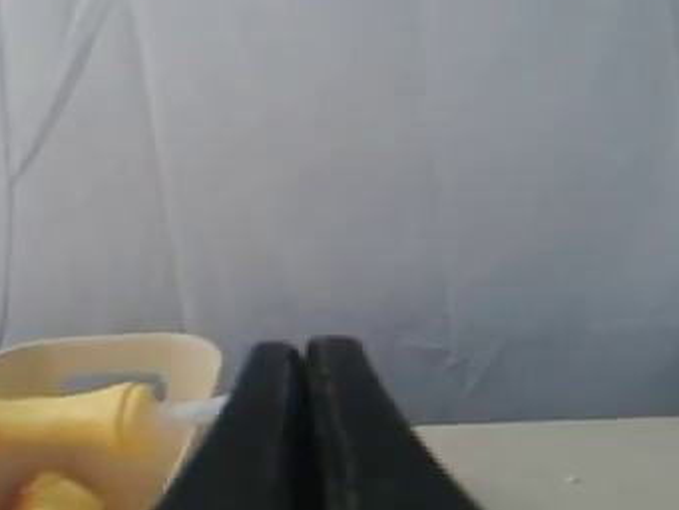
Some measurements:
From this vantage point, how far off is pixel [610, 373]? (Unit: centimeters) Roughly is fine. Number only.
90
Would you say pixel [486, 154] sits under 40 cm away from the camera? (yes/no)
no
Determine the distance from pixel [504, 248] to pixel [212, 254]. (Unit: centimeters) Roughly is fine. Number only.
26
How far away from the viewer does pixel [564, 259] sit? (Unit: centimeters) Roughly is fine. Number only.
86
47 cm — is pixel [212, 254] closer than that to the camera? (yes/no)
no
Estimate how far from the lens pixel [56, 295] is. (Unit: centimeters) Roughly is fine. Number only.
94
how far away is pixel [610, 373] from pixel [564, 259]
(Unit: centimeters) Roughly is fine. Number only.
12
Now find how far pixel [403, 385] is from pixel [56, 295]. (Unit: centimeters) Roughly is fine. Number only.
34
